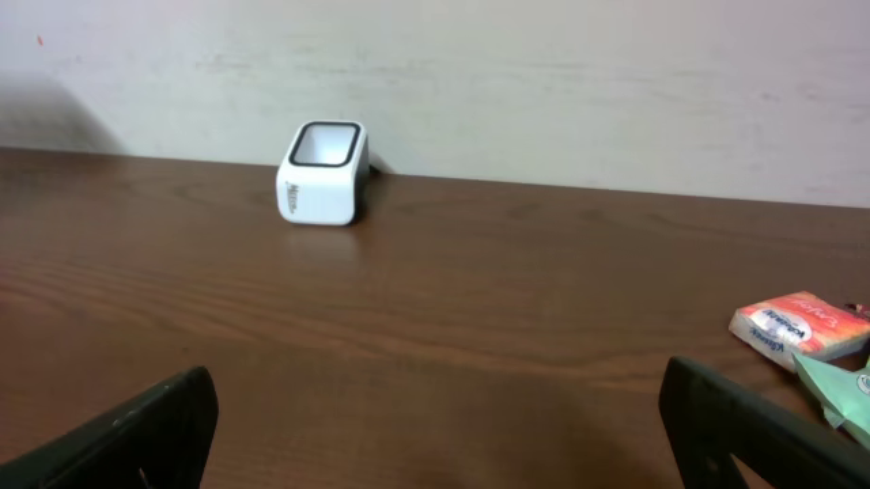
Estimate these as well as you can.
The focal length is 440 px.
<question>Would you say the packet at (x=790, y=325) is less than 50 cm from the gripper's fingertips?</question>
<answer>yes</answer>
